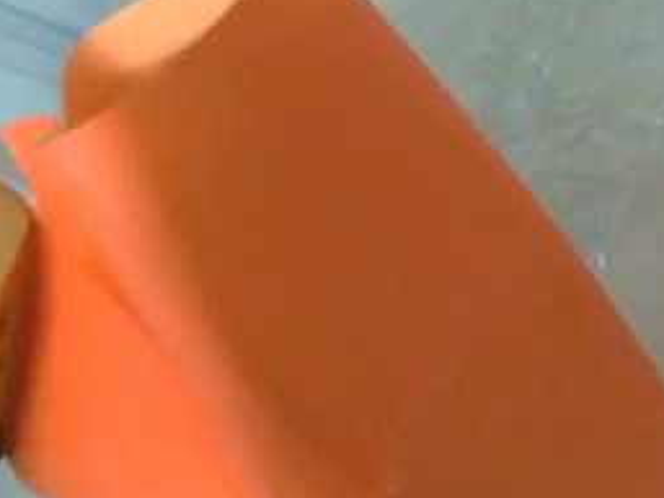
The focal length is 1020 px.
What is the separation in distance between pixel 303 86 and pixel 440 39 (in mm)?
286

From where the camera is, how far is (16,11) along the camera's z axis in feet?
2.73

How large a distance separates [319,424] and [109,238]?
1.59 inches

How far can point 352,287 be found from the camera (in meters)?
0.16

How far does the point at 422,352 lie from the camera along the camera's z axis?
0.16 meters

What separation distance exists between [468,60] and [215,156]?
27.9cm

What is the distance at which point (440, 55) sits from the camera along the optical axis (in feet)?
1.41

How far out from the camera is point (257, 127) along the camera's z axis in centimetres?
15.3

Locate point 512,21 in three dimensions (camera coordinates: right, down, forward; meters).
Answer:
(0.070, -0.087, 0.396)

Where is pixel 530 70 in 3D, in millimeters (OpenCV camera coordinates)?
(74, -66, 380)

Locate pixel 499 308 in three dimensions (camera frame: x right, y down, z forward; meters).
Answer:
(0.028, 0.010, 0.168)

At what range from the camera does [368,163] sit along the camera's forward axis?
163 mm

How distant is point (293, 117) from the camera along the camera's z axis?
0.16 m

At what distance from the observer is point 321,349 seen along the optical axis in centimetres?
15.1

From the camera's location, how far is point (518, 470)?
0.546 feet
